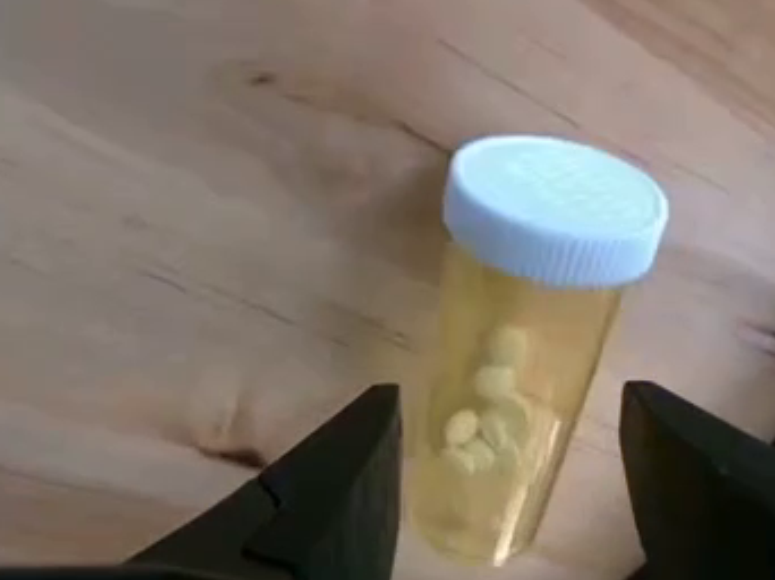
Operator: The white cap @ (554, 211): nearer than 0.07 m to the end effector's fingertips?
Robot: yep
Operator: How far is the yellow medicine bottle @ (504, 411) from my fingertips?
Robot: 0.5 cm in a straight line.
